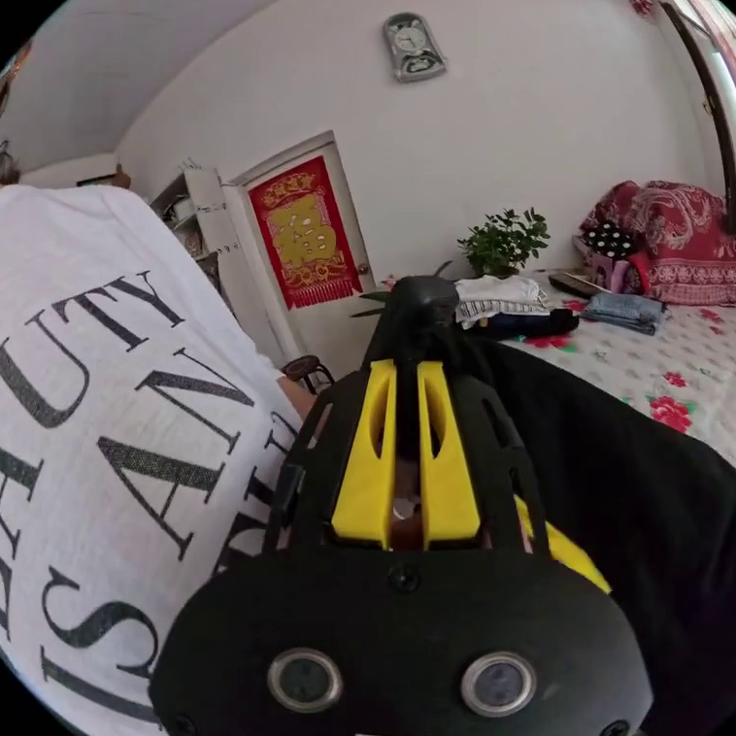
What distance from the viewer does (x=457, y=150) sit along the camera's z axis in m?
1.480

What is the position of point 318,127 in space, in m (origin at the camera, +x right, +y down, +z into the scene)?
(-0.423, -1.819, 1.598)

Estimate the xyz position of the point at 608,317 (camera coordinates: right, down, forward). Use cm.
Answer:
(119.1, -25.8, 101.3)

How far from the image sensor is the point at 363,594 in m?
0.042

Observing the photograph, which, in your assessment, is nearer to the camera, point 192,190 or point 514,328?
point 514,328

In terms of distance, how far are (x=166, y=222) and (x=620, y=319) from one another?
11.316ft

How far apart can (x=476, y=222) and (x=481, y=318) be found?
3.561 ft

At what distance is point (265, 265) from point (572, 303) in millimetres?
2575

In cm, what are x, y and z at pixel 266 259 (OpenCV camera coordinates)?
(-100.5, -104.3, 246.4)

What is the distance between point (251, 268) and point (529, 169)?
8.192 feet

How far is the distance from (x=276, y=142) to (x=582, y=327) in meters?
2.525

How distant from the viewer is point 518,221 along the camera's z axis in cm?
129.2

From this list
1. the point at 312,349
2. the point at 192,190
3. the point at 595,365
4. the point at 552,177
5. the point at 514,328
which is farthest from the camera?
the point at 312,349

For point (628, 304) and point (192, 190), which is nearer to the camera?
point (628, 304)

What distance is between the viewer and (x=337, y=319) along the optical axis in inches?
106.45

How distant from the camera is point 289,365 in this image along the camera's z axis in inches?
104.07

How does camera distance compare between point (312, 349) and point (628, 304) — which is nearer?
point (628, 304)

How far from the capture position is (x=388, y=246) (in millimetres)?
2003

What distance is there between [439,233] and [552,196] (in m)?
0.919

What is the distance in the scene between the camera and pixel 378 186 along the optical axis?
1.776m

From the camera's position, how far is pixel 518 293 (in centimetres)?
102.8

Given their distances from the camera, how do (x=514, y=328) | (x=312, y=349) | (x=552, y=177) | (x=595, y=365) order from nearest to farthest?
(x=595, y=365) < (x=514, y=328) < (x=552, y=177) < (x=312, y=349)

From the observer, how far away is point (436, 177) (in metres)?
1.632
